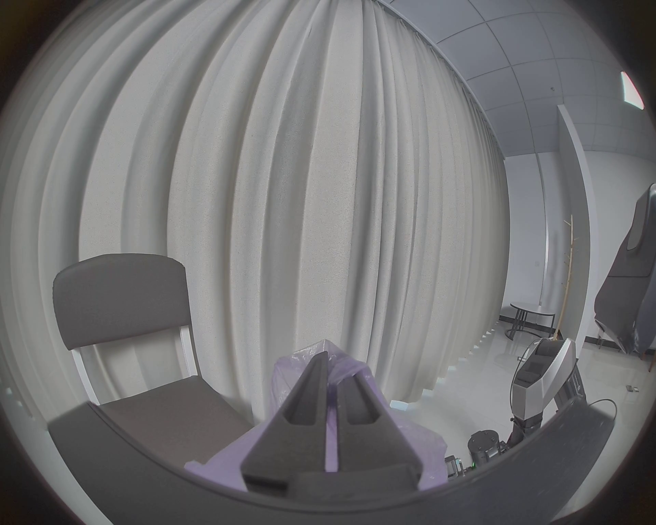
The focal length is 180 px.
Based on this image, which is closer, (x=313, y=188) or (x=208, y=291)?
(x=208, y=291)

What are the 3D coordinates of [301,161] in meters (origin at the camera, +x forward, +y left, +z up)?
(0.422, 0.070, 0.265)

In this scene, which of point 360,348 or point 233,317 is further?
point 360,348

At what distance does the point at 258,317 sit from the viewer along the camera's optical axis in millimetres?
354

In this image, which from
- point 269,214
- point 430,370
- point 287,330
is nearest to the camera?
point 269,214

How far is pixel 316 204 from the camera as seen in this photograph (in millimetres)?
470

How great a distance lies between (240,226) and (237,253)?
0.211ft

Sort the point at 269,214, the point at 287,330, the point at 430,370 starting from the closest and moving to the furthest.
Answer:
the point at 269,214, the point at 287,330, the point at 430,370

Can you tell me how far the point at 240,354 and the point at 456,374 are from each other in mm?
1498

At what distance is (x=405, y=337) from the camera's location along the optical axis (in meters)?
0.72

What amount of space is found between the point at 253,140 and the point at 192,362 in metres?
0.66

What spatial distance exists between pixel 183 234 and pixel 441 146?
1138 mm

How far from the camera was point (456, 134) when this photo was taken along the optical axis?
78.0cm

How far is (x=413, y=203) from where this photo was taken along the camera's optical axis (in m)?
0.52

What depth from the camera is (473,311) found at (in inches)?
44.77

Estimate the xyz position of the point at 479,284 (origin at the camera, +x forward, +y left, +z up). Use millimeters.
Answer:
(1131, -1189, -171)

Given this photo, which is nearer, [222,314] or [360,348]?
[222,314]

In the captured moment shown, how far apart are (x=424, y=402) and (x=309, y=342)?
0.94m

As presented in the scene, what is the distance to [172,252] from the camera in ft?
1.31

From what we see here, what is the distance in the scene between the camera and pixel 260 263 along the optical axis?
348 mm

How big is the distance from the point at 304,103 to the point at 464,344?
70.99 inches

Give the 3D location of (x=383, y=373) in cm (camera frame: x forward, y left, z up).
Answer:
(55.5, -19.8, -39.2)

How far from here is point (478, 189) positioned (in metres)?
1.00
